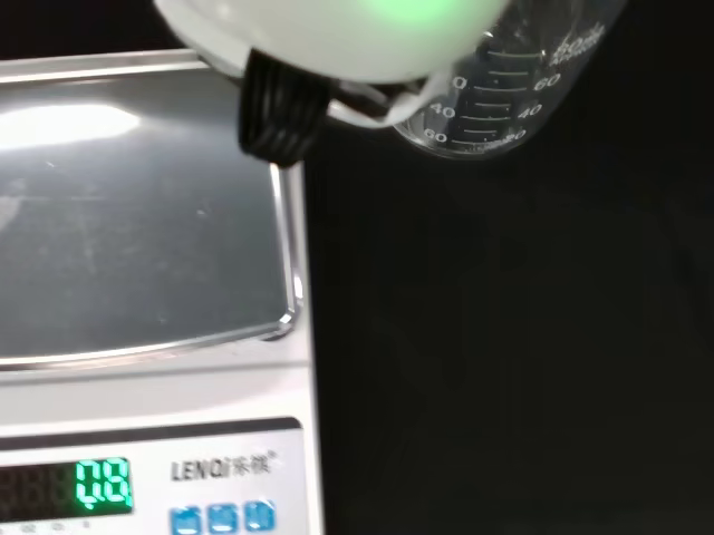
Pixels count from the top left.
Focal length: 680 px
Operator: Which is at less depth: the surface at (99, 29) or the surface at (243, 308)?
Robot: The surface at (243, 308)
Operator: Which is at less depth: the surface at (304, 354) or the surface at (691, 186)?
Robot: The surface at (304, 354)
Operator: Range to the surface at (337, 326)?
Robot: 0.330 meters
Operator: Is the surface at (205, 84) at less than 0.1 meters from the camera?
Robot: Nope
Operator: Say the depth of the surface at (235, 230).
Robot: 0.319 meters
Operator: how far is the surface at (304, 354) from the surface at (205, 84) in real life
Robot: 0.147 meters
